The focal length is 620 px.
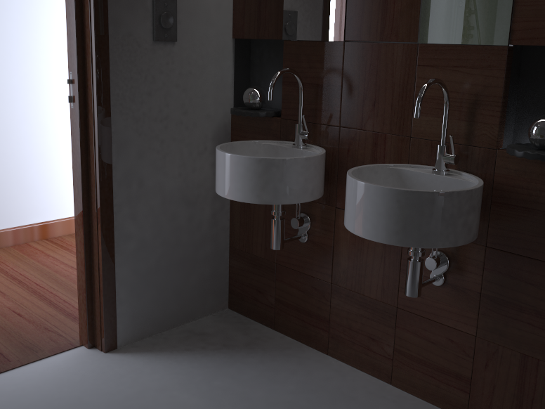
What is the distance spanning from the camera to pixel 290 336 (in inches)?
108

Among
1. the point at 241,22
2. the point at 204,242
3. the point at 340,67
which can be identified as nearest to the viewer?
the point at 340,67

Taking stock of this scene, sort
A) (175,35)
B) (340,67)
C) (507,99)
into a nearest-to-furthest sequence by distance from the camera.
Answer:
1. (507,99)
2. (340,67)
3. (175,35)

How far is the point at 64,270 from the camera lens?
3.45m

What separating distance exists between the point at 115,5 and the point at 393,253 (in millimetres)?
1374

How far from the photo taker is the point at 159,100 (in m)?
2.51

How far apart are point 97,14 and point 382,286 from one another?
57.0 inches

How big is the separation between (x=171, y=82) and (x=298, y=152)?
599 millimetres

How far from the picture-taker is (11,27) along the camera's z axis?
359cm

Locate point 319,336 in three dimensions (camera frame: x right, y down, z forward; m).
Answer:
(0.20, 0.55, 2.62)

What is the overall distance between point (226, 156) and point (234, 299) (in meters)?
0.98

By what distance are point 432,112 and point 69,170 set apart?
105 inches

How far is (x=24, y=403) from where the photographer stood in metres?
2.21

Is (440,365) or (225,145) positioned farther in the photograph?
(225,145)

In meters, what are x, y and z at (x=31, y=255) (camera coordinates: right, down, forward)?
(-1.41, 0.30, 3.68)

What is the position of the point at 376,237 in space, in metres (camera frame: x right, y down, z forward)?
(0.30, 0.09, 1.81)

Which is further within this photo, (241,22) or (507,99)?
(241,22)

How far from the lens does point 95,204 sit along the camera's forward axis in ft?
7.99

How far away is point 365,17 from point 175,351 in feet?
5.00

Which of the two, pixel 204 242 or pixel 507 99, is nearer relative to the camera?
pixel 507 99

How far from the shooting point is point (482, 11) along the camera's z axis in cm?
189

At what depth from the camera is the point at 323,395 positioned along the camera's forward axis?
231 centimetres

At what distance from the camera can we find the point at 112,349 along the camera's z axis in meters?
2.60
